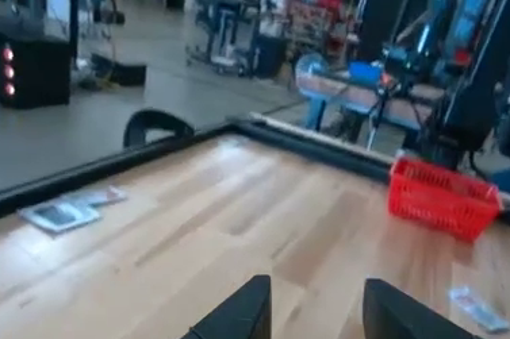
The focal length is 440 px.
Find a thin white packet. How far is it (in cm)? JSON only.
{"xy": [464, 297], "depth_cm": 45.9}
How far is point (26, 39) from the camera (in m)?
2.787
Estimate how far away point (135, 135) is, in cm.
65.4
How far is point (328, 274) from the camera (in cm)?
44.0
